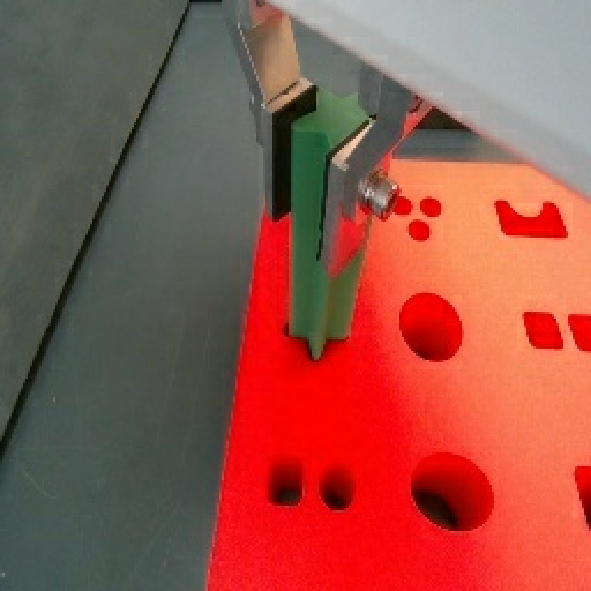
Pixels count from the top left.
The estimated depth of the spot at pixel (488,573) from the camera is 15.2 cm.
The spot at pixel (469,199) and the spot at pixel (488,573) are 17.7 cm apart.
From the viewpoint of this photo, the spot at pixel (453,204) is 25.1 cm away.
